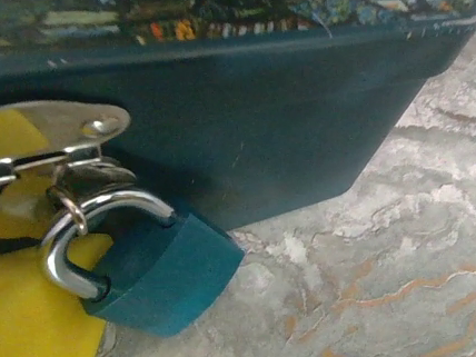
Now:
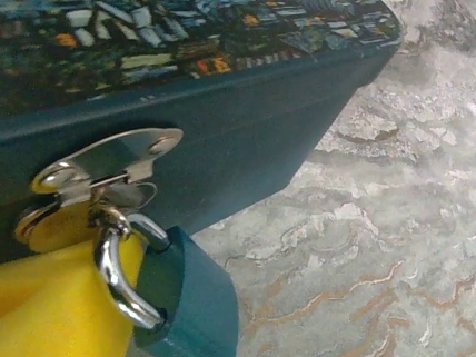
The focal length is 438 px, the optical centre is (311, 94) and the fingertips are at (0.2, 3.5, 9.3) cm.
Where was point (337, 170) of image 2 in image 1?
[436, 149]
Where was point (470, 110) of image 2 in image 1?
out of view
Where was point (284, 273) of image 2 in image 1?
[374, 253]
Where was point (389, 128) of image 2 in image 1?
out of view
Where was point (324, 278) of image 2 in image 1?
[418, 264]
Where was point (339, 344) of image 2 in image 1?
[433, 336]
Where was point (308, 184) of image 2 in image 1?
[403, 161]
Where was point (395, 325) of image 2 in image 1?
out of view
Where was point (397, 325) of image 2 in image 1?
out of view
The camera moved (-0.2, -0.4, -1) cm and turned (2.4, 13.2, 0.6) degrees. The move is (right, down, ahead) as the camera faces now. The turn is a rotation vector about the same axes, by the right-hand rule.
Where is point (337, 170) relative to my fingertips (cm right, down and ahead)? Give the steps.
In image 1: (436, 149)
Lens distortion: small
Corrected for the turn = (436, 149) rotated by (-2.4, -13.2, -0.6) degrees = (333, 165)
Parallax in y = 165 - 170 = -5 px, too small to triangulate
Depth ≈ 18.2 cm
Right of the camera = (x - centre x) × depth / focal length = (337 - 311) × 18.2 / 438 = 1.1 cm
Down from the camera = (y - centre y) × depth / focal length = (170 - 94) × 18.2 / 438 = 3.2 cm
Offset = (right, down, depth) - fingertips = (1.1, 3.2, 18.2) - (0.2, 3.5, 9.3) = (0.9, -0.3, 8.9) cm
Would closing now pinch that exact spot? no
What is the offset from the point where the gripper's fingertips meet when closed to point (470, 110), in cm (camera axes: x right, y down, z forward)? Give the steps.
In image 1: out of view, so can't triangulate
Depth ≈ 27.0 cm
Right of the camera = (x - centre x) × depth / focal length = (470 - 311) × 27.0 / 438 = 9.8 cm
Down from the camera = (y - centre y) × depth / focal length = (110 - 94) × 27.0 / 438 = 1.0 cm
Offset = (right, down, depth) - fingertips = (9.8, 1.0, 27.0) - (0.2, 3.5, 9.3) = (9.6, -2.5, 17.7) cm
Would closing now pinch that exact spot? no
